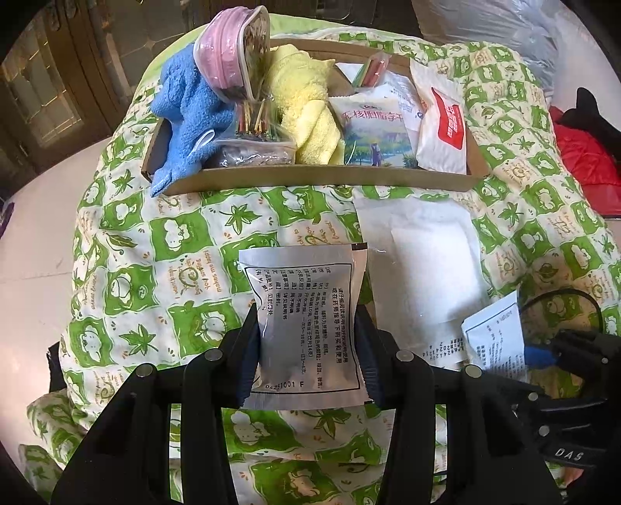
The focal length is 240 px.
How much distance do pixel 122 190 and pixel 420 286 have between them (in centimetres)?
25.6

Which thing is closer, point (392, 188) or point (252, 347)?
point (252, 347)

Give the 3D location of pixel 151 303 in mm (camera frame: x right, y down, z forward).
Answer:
(-99, 32, 126)

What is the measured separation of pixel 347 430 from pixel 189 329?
0.112 metres

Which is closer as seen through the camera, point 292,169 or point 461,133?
point 292,169

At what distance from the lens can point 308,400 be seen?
0.310 ft

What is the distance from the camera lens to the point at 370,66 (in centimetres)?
18.7

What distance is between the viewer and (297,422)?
0.370 ft

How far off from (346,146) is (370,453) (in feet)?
0.702

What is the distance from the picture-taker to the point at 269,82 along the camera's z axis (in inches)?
6.14

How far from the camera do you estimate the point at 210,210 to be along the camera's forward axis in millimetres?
164

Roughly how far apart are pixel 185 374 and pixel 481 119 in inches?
15.25

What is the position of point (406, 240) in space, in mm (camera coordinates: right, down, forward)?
(72, -10, 164)

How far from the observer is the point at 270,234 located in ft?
0.540

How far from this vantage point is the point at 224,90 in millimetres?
129

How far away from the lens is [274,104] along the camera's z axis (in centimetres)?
15.6
